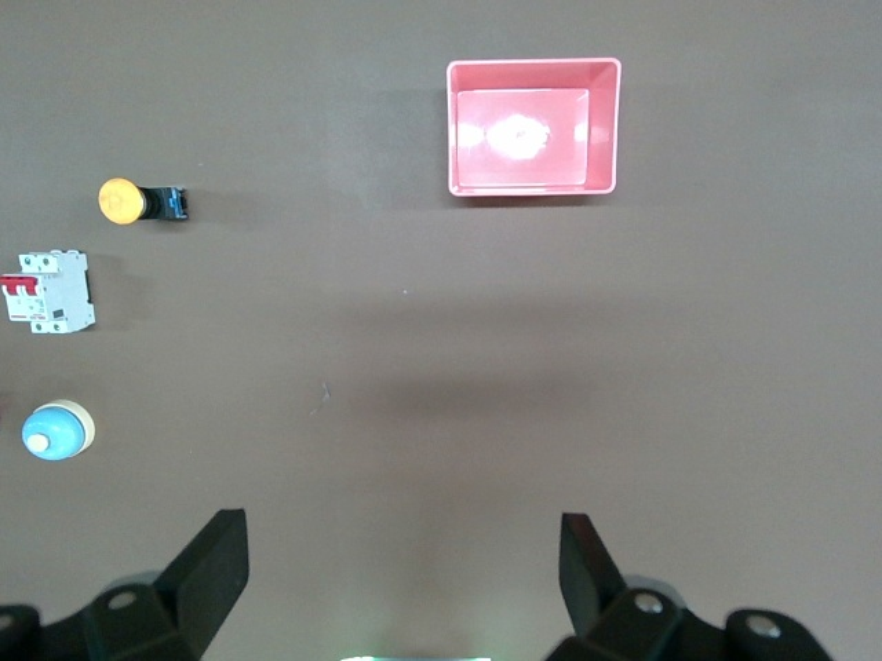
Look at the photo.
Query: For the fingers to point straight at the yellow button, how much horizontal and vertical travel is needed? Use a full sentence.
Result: Centering the claw on the yellow button means moving it 267mm to the left and 141mm up.
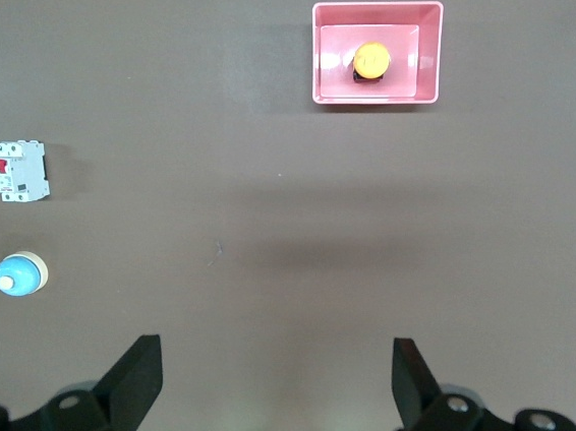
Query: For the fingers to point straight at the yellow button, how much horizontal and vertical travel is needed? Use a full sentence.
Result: Centering the claw on the yellow button means moving it 83mm to the right and 187mm up.
